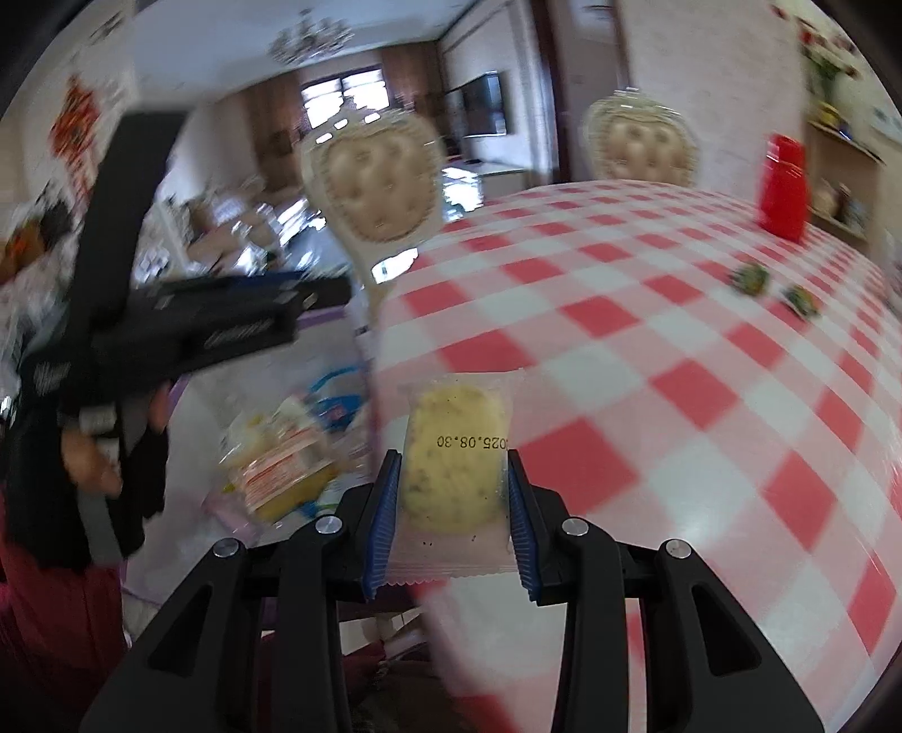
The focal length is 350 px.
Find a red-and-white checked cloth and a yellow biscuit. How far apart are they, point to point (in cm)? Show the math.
Red-and-white checked cloth: at (681, 405), depth ≈ 19.5 cm
Yellow biscuit: at (455, 454), depth ≈ 11.8 cm
Offset across the image ≈ 15.1 cm
Depth offset = 19.5 − 11.8 = 7.7 cm
Total distance = √(offset across the image² + depth offset²) = √(15.1² + 7.7²) = 16.9 cm
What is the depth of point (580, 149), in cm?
224.1
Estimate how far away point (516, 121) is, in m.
2.56
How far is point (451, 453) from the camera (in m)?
0.12
